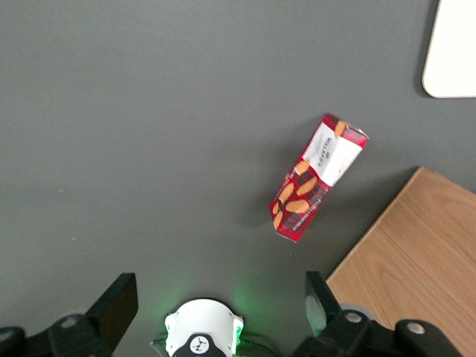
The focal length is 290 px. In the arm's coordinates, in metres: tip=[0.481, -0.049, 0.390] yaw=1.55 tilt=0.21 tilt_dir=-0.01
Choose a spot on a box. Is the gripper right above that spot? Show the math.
Box: at (338, 143)
Going straight down, the gripper lands at: (231, 133)
Error right in the picture ≈ 0.163 m
Error up in the picture ≈ 0.004 m
Picture right, in the arm's axes = (cos(yaw), sin(yaw)) = (cos(1.55), sin(1.55)) = (0.021, 1.000)
Picture up, in the arm's axes = (-sin(yaw), cos(yaw)) = (-1.000, 0.021)
Move = error right × picture right + error up × picture up = 0.163 × (0.021, 1.000) + 0.004 × (-1.000, 0.021) = (-0.001, 0.163) m
New position = tip + move = (0.481, -0.049) + (-0.001, 0.163) = (0.480, 0.114) m
Distance to move = √((-0.001)² + 0.163²) = 0.163 m
Lined up (within 0.02 m)? 0.163 ≥ 0.02, so no
